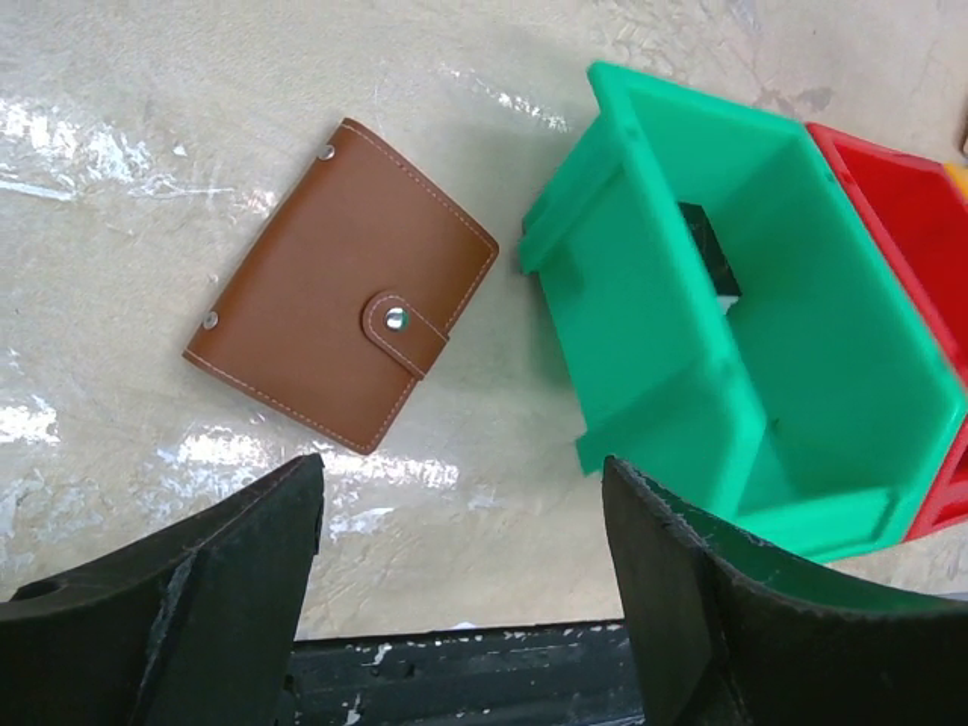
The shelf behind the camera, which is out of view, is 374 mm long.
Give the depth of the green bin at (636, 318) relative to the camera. 20.5 centimeters
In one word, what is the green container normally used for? Storage
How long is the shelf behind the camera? 374 mm
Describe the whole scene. A brown item with a snap strap lies on a pale, scuffed surface, with a green bin and a red bin to its right. The green bin has something dark inside it. Two black gripper fingers reach in from the bottom of the view.
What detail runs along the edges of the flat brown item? Light-coloured stitching
